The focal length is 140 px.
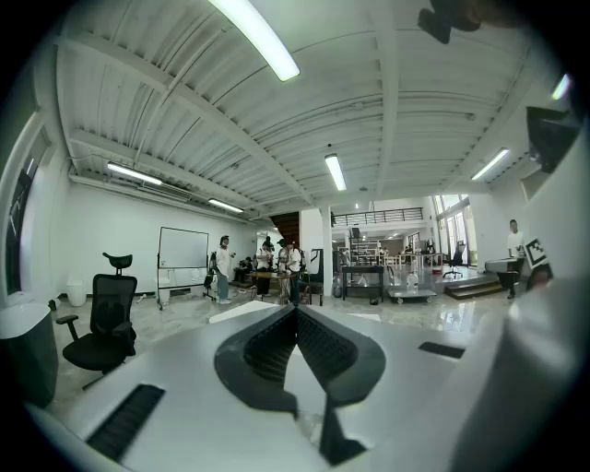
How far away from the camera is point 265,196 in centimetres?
408.1

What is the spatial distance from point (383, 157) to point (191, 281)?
5452mm

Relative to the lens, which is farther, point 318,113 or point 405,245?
point 405,245

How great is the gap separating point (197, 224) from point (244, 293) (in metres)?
2.714

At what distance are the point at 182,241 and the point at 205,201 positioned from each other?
6.321 feet

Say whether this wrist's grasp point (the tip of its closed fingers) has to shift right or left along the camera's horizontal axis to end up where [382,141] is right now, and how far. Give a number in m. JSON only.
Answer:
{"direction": "right", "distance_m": 1.371}

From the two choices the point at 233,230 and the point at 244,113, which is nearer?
the point at 244,113

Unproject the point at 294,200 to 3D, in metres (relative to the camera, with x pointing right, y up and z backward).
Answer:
(0.010, 1.195, -4.461)

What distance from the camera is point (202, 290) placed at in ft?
11.036

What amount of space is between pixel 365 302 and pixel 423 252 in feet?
10.871

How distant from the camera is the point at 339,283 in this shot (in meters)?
3.819

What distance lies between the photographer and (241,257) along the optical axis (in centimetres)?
558.6

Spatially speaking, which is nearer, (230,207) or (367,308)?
(367,308)

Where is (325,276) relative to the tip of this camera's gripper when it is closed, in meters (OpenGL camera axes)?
(0.902, -1.076, -3.754)

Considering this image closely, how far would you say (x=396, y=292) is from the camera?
107.56 inches

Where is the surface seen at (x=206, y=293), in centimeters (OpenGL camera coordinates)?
(-239.6, -154.5, -326.5)

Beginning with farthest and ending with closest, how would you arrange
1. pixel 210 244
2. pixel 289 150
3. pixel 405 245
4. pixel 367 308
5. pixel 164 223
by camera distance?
pixel 405 245 > pixel 210 244 > pixel 164 223 > pixel 367 308 > pixel 289 150

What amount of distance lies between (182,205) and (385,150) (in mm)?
4837

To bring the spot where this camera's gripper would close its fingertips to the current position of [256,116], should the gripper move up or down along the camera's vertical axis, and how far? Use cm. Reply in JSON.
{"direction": "up", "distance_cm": 161.1}

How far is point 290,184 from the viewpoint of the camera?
3022 millimetres

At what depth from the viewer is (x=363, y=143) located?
1850 millimetres

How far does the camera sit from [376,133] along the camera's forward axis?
1.596 metres

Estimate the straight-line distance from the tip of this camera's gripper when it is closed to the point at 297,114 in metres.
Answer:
2.080

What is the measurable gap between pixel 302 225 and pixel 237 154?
302.3 cm

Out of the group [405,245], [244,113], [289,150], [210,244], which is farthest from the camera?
[405,245]

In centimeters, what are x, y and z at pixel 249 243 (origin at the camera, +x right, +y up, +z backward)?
(-197.7, -30.5, -596.1)

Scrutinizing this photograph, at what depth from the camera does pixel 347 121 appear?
4.849 ft
